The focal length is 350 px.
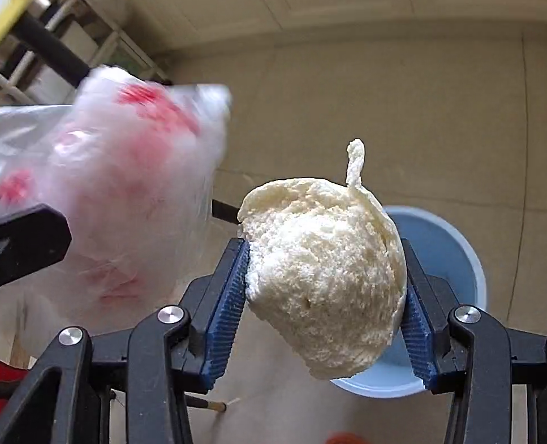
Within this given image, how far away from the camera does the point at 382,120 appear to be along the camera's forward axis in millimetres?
750

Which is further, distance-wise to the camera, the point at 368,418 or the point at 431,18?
the point at 431,18

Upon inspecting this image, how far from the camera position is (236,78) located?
1.05 meters

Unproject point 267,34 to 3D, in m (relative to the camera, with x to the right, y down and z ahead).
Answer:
(-0.030, -0.571, 0.962)

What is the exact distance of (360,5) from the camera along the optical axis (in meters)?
0.73

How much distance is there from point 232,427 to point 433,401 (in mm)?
433

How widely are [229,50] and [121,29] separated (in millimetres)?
430

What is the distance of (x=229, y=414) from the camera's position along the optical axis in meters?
0.71

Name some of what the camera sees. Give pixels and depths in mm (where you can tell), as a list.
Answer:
- torn white bun [325, 259]: 98 mm
- light blue bin [443, 255]

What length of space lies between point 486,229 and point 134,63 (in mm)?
1223

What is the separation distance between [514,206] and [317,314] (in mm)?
635

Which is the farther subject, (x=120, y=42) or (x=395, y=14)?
(x=120, y=42)

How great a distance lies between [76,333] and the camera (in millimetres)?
76

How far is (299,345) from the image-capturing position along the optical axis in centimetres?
10.4

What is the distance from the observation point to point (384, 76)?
78.2cm

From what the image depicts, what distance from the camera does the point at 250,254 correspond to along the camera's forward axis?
113 mm

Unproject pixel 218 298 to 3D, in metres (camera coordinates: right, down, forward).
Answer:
(-0.015, 0.021, 0.092)

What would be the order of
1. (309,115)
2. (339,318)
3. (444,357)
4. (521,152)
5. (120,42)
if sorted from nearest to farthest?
(444,357)
(339,318)
(521,152)
(309,115)
(120,42)
